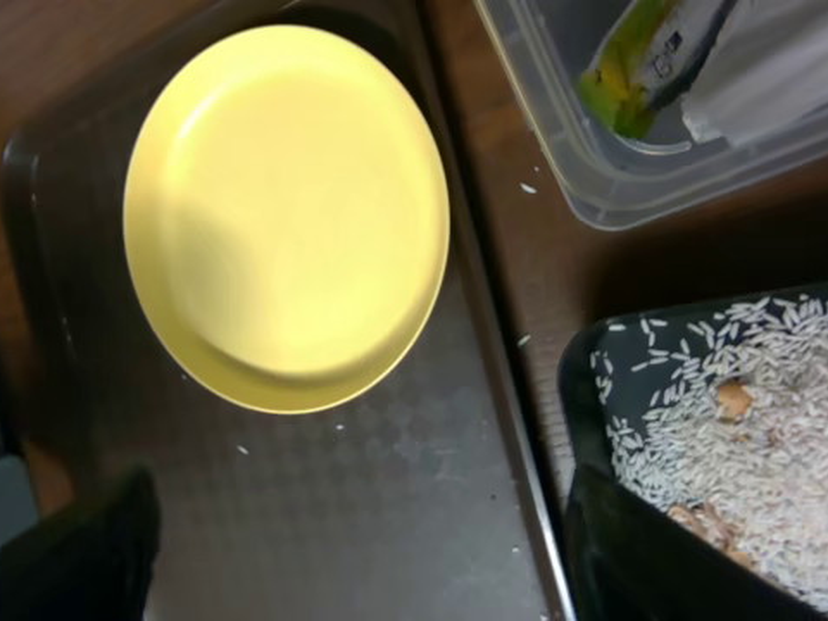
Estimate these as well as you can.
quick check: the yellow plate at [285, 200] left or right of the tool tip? Left
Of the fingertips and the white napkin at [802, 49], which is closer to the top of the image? The white napkin at [802, 49]
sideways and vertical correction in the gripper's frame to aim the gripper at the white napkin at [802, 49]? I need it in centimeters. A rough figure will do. Right: 13 cm, then up: 7 cm
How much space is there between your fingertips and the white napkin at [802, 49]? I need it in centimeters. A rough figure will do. 18 cm
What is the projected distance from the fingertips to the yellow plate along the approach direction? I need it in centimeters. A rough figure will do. 21 cm
